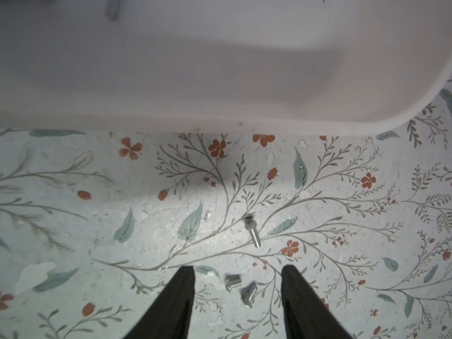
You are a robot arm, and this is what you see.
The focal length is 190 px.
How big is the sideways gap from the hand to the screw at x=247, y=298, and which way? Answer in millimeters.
5 mm right to line up with the screw at x=247, y=298.
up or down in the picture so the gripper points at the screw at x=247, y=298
Needs to go down.
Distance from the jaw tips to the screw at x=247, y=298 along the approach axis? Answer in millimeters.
Still 34 mm.
